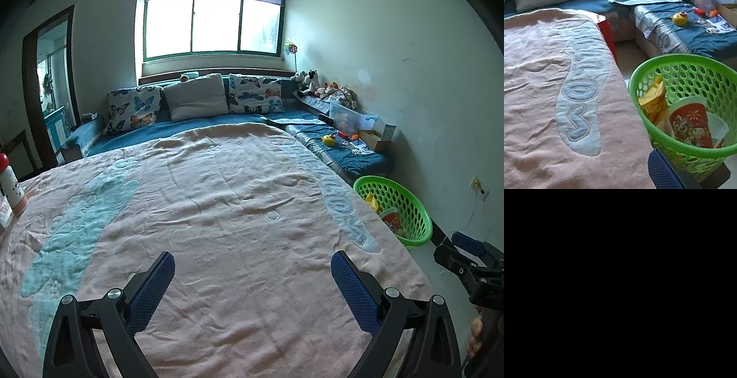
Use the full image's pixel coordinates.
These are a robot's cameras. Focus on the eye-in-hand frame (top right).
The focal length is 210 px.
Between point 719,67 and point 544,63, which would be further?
point 719,67

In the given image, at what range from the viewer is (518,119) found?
281 millimetres

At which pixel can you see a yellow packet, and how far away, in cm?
[653, 99], 36.2 cm

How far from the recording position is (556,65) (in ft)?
1.27

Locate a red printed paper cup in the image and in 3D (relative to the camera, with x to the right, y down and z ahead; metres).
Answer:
[690,123], at (0.127, 0.051, 0.359)

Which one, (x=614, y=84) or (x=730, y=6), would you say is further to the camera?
(x=730, y=6)

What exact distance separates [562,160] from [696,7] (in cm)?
164.5

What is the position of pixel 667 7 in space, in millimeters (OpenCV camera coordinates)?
(392, -657, 1505)

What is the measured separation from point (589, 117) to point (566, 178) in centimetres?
9.9

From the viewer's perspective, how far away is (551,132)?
0.878 feet

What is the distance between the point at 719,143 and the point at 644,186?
0.29 metres

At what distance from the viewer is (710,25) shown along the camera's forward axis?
1265mm

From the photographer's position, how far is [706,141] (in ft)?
1.11

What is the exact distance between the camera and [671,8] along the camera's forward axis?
148.3cm

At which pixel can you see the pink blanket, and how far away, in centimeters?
[512,110], 29.4 centimeters

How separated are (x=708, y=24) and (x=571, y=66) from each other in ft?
3.93

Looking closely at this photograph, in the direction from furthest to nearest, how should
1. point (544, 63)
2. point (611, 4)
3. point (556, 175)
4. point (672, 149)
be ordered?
point (611, 4) > point (544, 63) > point (672, 149) > point (556, 175)

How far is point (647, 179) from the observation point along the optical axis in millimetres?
219

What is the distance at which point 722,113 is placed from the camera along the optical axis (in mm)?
468

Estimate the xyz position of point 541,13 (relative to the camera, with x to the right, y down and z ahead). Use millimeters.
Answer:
(-230, -250, 572)
